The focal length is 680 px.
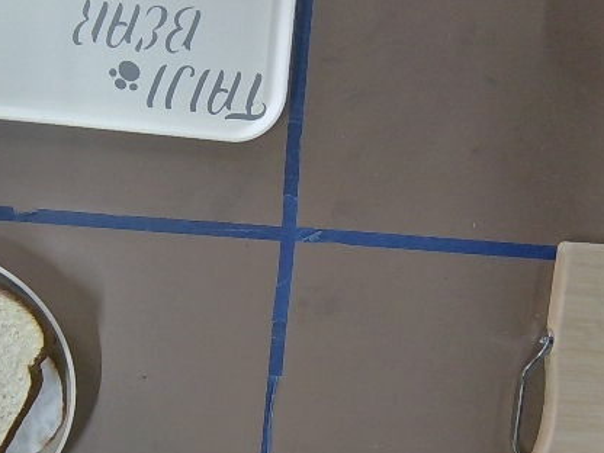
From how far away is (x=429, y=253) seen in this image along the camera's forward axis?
48.1 cm

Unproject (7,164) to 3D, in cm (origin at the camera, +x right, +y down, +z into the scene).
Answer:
(-20.1, -4.3, 45.1)

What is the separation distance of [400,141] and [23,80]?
0.258 metres

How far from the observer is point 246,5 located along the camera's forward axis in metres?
0.458

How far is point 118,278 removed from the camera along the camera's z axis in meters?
0.463

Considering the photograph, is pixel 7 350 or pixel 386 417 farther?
pixel 386 417

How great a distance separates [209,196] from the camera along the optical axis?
46.5cm

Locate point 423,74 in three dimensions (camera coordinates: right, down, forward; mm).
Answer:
(82, -103, 474)

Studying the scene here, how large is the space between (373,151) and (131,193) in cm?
16.9

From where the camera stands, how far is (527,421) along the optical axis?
1.622 ft

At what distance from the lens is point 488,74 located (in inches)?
18.82

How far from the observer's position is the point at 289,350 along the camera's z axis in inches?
18.76

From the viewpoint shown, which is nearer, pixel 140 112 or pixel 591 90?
pixel 140 112

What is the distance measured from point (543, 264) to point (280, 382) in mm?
202

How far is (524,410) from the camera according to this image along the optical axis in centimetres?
49.4

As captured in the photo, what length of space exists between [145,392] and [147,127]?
7.35 inches

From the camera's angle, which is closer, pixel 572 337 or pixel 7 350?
pixel 7 350

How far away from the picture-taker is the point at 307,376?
47.9 centimetres

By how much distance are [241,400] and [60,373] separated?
130mm

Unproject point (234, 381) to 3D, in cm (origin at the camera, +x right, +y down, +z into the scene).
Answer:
(-4.8, 11.0, 47.4)

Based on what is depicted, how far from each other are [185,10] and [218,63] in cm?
4.1
